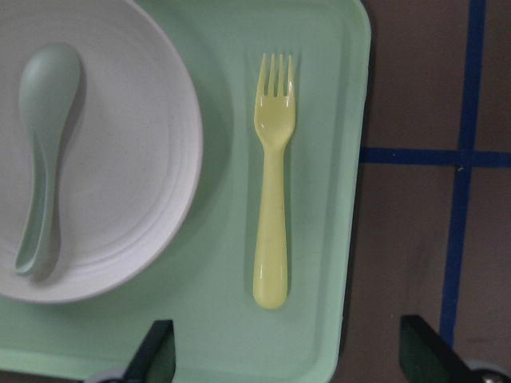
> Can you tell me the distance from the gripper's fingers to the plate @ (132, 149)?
0.146 m
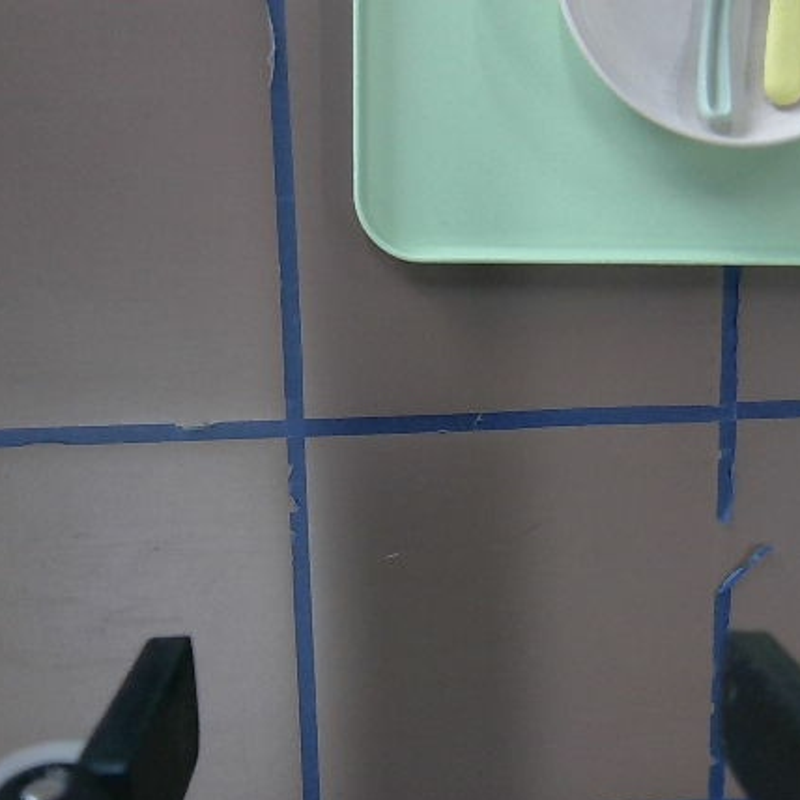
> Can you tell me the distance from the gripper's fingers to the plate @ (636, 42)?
0.398 m
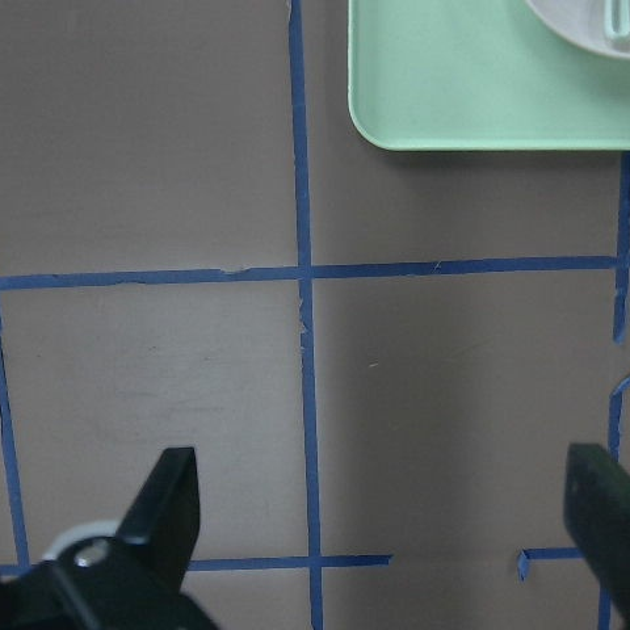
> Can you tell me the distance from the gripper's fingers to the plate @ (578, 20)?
0.396 m
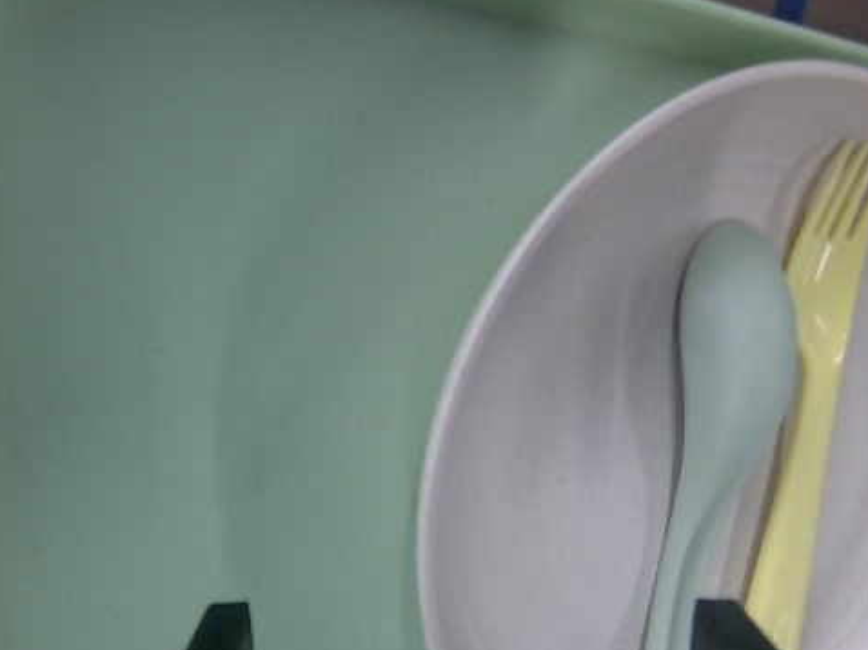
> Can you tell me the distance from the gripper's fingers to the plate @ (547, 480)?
0.061 m
